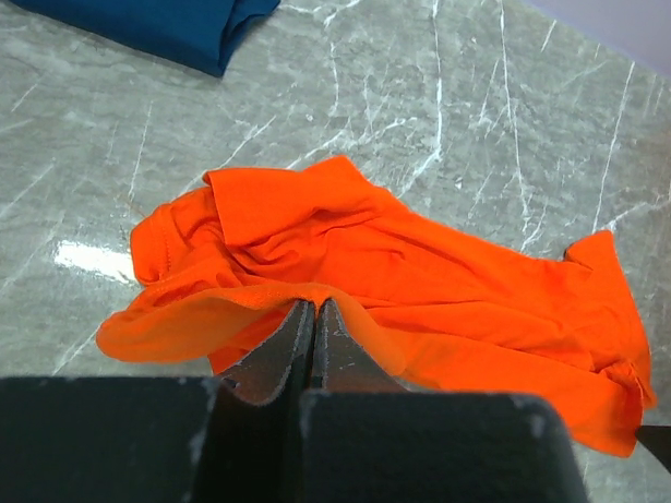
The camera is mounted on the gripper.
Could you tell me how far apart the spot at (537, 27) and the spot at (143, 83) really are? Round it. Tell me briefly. Around 50 cm.
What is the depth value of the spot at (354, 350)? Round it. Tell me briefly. 10 cm from the camera.
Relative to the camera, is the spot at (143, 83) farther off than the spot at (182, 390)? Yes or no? yes
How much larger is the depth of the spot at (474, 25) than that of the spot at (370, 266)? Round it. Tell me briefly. by 12 cm
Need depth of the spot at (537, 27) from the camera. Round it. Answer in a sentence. Its depth is about 56 cm.
